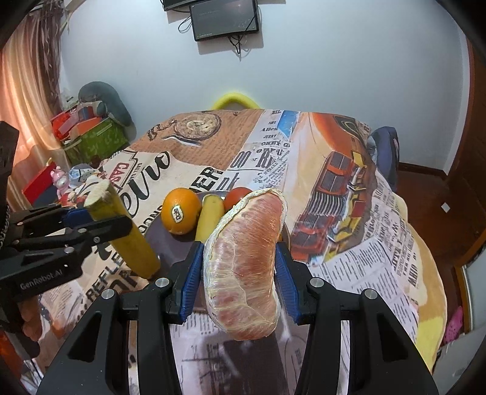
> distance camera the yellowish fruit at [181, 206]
approx. 22.2 cm
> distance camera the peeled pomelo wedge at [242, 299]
approx. 9.0 cm
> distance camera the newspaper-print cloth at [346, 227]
approx. 22.6 cm
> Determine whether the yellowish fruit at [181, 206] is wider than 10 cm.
no
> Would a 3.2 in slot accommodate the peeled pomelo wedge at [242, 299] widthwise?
yes
